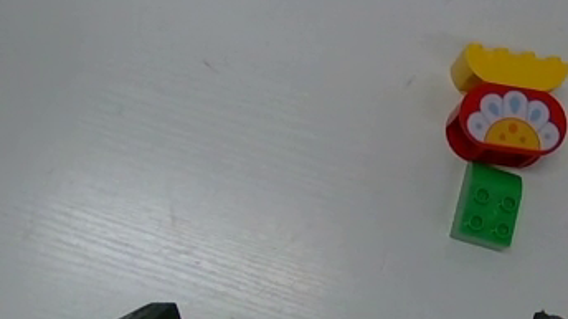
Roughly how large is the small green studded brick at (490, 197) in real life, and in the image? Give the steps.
Actual size ≈ 4.6 cm
Edges: (479, 245), (498, 168)
Size in pixels = sqrt((498 - 479)^2 + (245 - 168)^2) = 79 px
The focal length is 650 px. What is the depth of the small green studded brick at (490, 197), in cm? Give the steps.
Depth = focal length * actual size / size in pixels = 650 * 4.6 / 79 = 37.8 cm
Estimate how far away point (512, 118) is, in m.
0.363
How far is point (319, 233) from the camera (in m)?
0.371
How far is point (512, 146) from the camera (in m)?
0.362
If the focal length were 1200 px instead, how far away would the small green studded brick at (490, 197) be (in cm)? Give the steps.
Depth = focal length * actual size / size in pixels = 1200 * 4.6 / 79 = 69.9 cm
